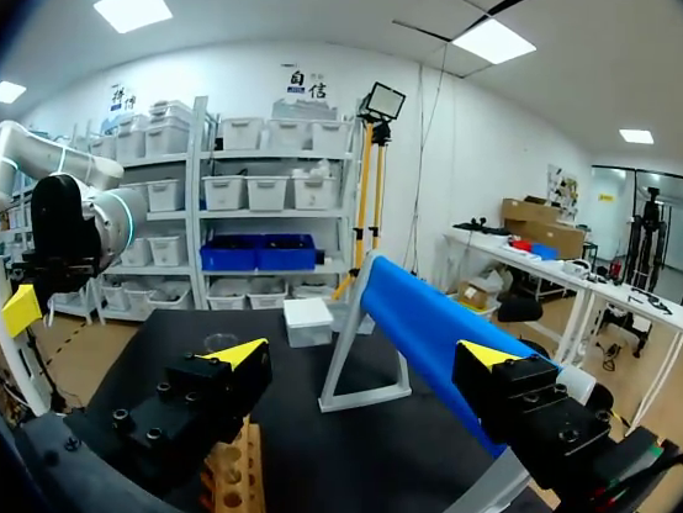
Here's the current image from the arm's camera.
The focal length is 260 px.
Along the viewing direction, how far away is the blue bar at pixel (433, 336)?
1: 1.49 meters
2: 0.19 meters
3: 0.38 meters
4: 0.75 meters
Answer: 2
Depth comparison between the spot at pixel (358, 74) and the spot at pixel (237, 190): which is farther?
1: the spot at pixel (237, 190)
2: the spot at pixel (358, 74)
Answer: 2
depth from camera for the spot at pixel (377, 79)
1: 2.14 meters
2: 0.70 meters
3: 3.75 meters
4: 1.23 meters
Answer: 1
Is distance camera to the spot at pixel (220, 119) smaller than 0.9 meters?
1: Yes
2: No
Answer: 2
Hey, which is nearer the camera, the spot at pixel (511, 126) or the spot at pixel (217, 246)?
1: the spot at pixel (217, 246)
2: the spot at pixel (511, 126)
Answer: 1
Is the spot at pixel (388, 80) less than 1.6 meters from the camera?
1: No
2: Yes
Answer: 1
